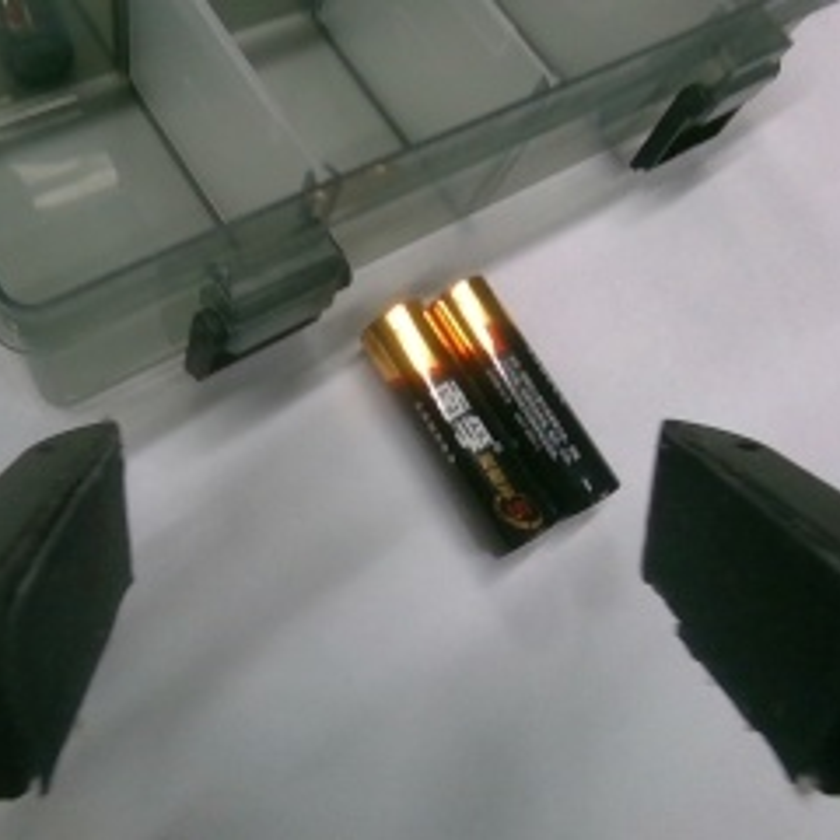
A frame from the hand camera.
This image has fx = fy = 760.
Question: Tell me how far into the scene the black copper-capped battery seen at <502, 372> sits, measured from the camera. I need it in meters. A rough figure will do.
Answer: 0.15

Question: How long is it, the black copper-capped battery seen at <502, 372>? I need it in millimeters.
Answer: 48

